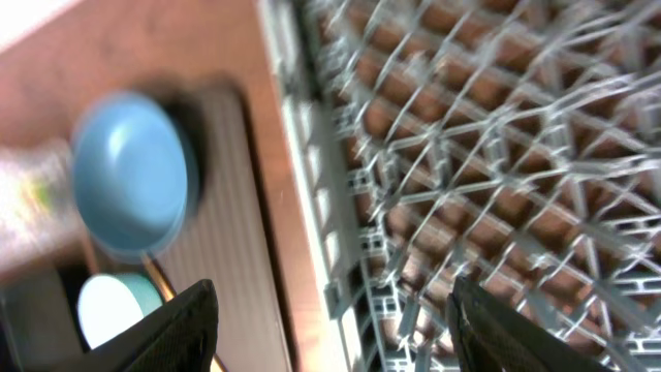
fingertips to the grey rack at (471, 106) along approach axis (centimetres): 23.7
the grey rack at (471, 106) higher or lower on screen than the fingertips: higher
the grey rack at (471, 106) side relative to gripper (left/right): right
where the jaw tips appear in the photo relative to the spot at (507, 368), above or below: above
